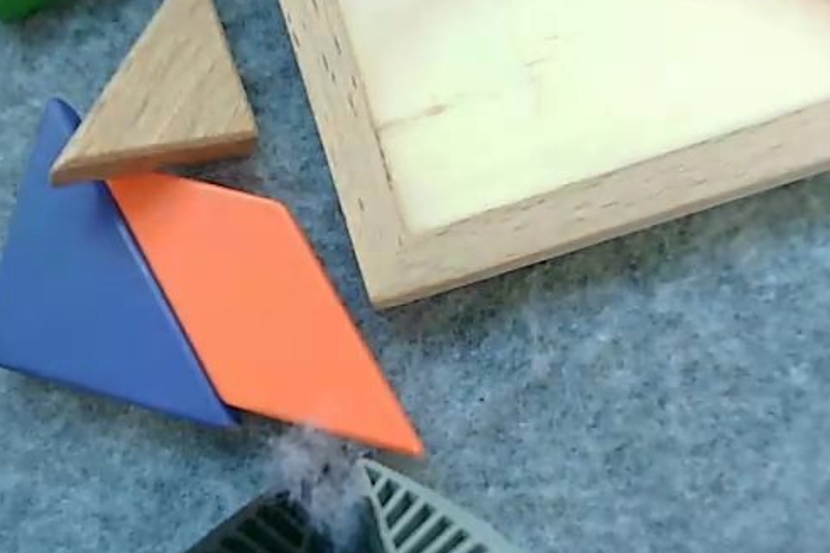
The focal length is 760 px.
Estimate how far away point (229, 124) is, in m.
0.129
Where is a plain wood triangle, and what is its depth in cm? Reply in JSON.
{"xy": [171, 107], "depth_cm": 12.6}
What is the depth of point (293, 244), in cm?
12.7
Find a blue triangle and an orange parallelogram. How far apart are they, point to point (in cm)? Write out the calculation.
Blue triangle: at (78, 317), depth ≈ 12.9 cm
Orange parallelogram: at (251, 293), depth ≈ 12.7 cm
Gap across the image ≈ 2.9 cm
Depth gap = 12.9 − 12.7 = 0.2 cm
Distance = √(gap across the image² + depth gap²) = √(2.9² + 0.2²) = 2.9 cm
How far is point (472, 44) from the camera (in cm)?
13.3
